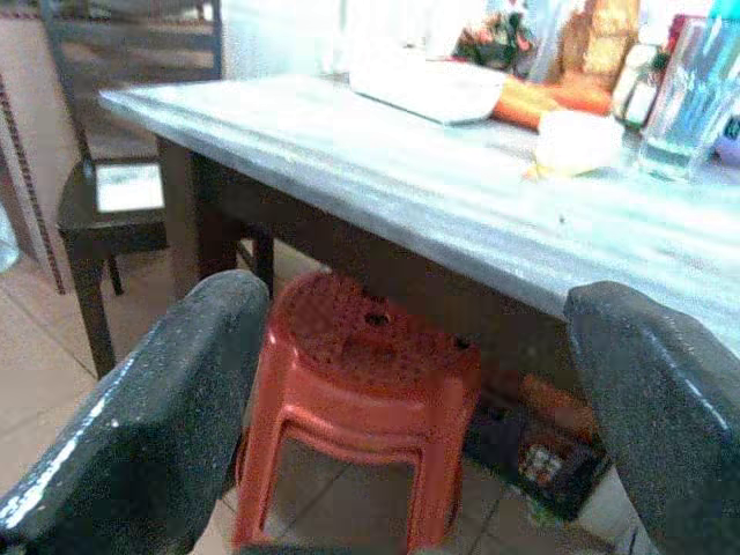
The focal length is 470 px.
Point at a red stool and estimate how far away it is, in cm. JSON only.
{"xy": [361, 382], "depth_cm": 55.0}
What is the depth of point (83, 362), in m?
1.11
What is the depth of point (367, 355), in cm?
58.8
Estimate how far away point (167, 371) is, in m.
0.06
